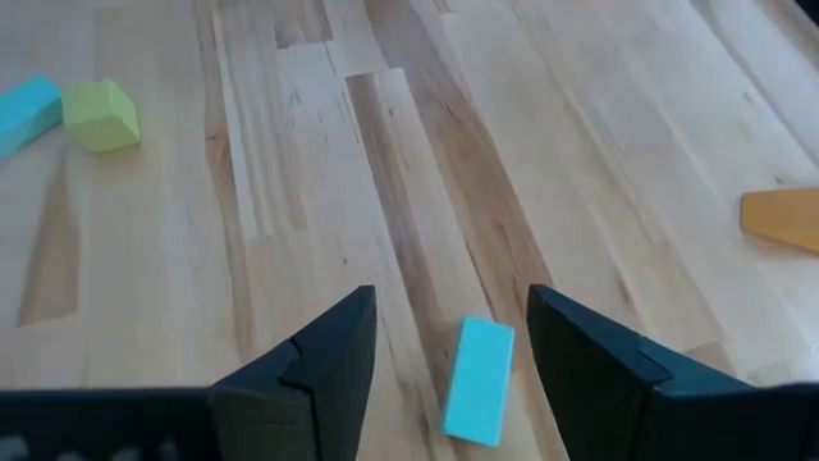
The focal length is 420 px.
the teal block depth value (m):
0.214
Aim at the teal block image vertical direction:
down
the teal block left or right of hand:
right
